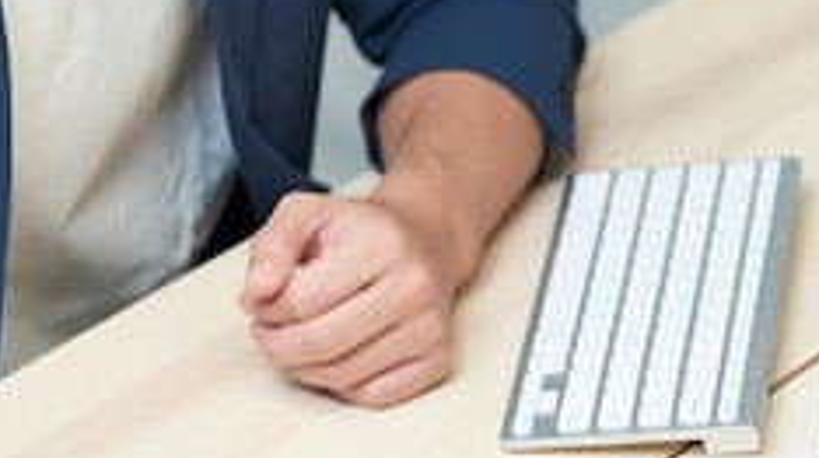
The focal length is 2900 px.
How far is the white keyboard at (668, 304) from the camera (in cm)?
151.3
